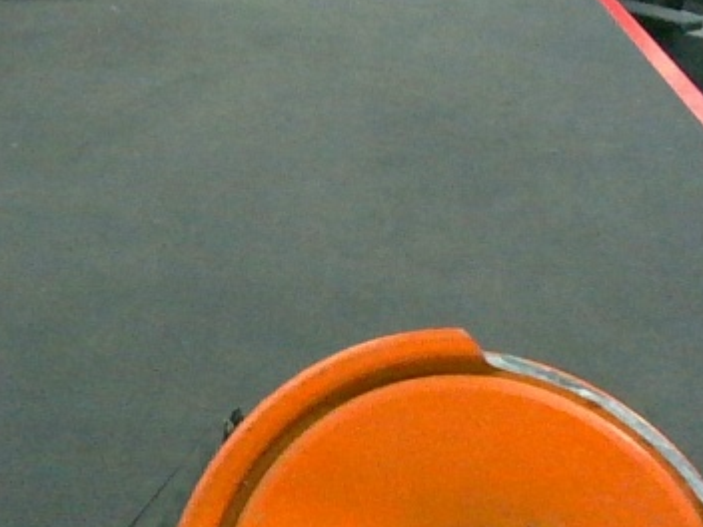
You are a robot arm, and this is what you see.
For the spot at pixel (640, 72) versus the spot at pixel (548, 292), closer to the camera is the spot at pixel (548, 292).
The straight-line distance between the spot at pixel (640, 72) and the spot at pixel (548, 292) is 0.491 metres.
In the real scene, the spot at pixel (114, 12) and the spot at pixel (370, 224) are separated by 0.585 metres, point to point.
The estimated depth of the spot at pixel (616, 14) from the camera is 1.109 metres.
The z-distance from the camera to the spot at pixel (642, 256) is 0.581 metres.
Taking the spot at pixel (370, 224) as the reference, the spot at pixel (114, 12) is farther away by 0.404 metres.
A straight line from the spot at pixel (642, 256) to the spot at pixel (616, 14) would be 0.645 metres long.
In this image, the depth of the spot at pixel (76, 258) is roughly 0.533 metres.
